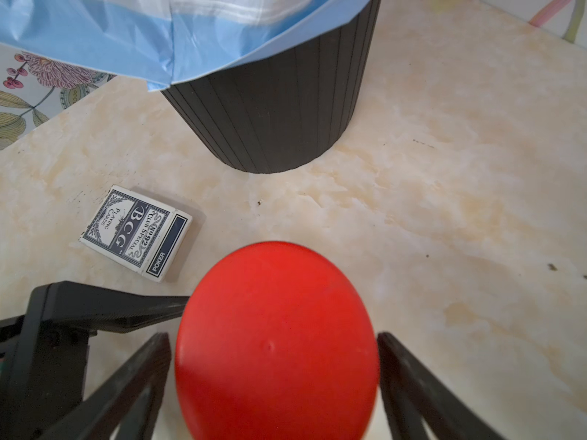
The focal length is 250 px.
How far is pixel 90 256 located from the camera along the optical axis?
0.797 ft

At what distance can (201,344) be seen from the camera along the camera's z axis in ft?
0.256

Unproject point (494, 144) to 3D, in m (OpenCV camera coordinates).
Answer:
(0.177, -0.063, 0.234)

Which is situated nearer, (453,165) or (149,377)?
(149,377)

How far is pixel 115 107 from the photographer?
319 mm

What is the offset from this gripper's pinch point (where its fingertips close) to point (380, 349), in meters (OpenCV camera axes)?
(0.041, -0.002, 0.001)

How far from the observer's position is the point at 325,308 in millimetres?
81

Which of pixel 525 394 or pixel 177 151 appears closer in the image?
pixel 525 394

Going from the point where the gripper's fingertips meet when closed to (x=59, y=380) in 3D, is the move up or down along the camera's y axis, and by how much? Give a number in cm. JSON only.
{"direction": "down", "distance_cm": 2.9}

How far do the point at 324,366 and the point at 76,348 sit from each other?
0.145 meters

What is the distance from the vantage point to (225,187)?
0.829ft

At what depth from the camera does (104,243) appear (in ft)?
0.738

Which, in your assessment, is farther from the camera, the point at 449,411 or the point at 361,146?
the point at 361,146

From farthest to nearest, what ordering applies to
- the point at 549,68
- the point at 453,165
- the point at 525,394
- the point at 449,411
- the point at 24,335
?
1. the point at 549,68
2. the point at 453,165
3. the point at 525,394
4. the point at 24,335
5. the point at 449,411

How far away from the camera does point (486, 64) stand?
26.4 centimetres

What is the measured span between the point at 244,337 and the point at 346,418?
1.38 inches

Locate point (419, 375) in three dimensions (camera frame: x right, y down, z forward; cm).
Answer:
(3.6, 4.2, 7.7)

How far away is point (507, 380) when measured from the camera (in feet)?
0.580

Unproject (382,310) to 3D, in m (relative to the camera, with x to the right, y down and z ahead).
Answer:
(0.067, 0.064, 0.198)

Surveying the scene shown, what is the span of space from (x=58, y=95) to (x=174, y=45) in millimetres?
460

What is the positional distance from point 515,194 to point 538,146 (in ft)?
0.165

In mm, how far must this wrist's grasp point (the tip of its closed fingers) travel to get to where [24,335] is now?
125

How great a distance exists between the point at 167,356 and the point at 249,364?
41mm

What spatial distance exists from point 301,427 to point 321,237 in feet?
0.520

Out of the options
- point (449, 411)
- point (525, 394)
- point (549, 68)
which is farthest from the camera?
point (549, 68)

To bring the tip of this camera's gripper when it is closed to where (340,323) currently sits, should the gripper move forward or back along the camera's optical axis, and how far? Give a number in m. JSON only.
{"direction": "back", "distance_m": 0.017}

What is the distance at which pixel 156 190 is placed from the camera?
0.262 m
